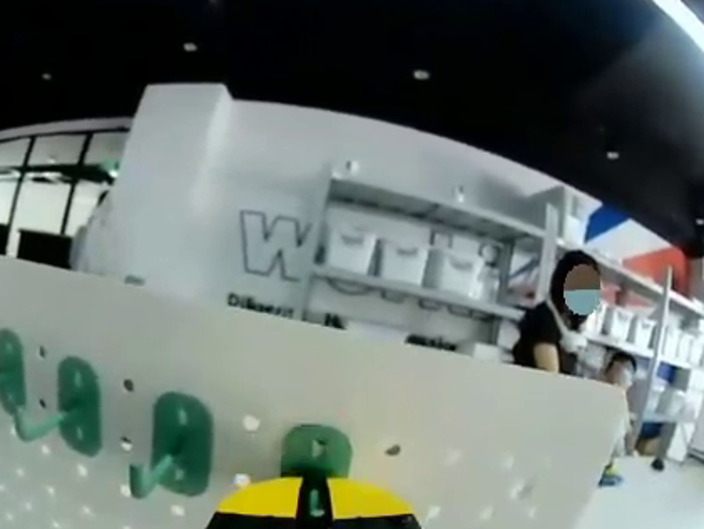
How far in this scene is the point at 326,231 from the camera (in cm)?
214.7

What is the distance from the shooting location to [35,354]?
10.8cm

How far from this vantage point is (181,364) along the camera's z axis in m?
0.112

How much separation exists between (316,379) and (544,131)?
297.1 cm

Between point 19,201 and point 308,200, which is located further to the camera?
point 19,201

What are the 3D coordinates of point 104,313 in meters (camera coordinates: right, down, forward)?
(-0.095, 0.016, 0.112)

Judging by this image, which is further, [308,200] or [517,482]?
[308,200]

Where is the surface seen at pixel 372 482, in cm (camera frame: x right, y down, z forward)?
(0.9, 8.0, 11.3)

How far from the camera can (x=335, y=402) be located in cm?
11.5

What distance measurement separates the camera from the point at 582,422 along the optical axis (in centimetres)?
12.1

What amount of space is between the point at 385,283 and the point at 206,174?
1552 millimetres

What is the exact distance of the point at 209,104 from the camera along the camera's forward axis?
2402 millimetres

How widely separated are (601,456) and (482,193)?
279.3 centimetres

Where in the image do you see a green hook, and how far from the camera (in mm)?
(315,452), 111 mm

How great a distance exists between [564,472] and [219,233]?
2.625 m

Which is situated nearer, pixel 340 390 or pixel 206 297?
pixel 340 390

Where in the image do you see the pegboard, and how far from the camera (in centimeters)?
(475,451), 11.7 centimeters

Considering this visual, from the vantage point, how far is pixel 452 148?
269.2 cm

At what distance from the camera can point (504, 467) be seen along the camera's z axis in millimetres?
117
